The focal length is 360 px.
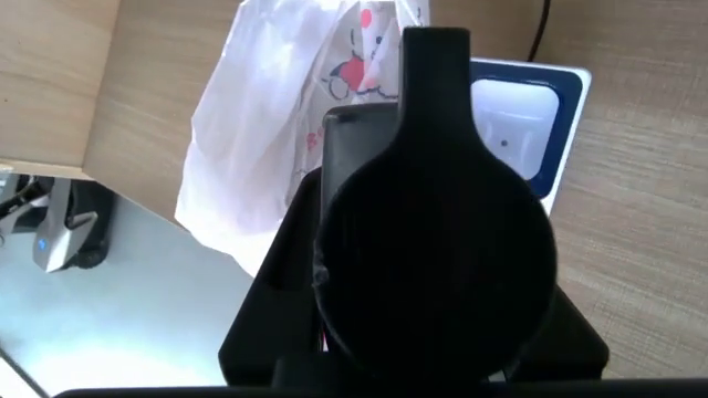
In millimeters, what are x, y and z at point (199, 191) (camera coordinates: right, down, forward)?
(-159, -5, 369)

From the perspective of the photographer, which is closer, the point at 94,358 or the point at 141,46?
the point at 141,46

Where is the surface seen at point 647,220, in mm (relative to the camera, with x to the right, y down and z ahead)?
(217, 18, 265)

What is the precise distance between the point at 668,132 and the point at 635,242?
0.279ft

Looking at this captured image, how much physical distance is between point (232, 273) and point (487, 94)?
131.5 centimetres

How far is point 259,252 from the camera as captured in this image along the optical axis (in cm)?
30.8

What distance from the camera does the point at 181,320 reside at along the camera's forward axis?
147.4 cm

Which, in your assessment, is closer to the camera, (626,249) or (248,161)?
(626,249)

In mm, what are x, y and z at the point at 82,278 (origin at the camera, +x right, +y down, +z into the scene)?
(-1362, 407, 1785)

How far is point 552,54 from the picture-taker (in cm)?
30.3

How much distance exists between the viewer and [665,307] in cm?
25.6

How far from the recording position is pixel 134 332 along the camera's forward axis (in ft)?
5.20

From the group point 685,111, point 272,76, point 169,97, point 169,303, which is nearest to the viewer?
point 685,111

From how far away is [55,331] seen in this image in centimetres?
184.2

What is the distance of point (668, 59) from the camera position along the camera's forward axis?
10.56 inches

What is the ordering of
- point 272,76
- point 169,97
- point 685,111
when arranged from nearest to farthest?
point 685,111 → point 272,76 → point 169,97

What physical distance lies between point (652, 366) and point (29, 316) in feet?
8.80

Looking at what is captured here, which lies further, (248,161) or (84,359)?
(84,359)

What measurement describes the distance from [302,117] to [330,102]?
3.5 centimetres

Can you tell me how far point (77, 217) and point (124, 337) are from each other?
1.894 ft

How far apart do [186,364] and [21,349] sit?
50.45 inches

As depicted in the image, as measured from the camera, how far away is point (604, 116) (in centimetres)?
28.2

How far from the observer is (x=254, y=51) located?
39.1 centimetres
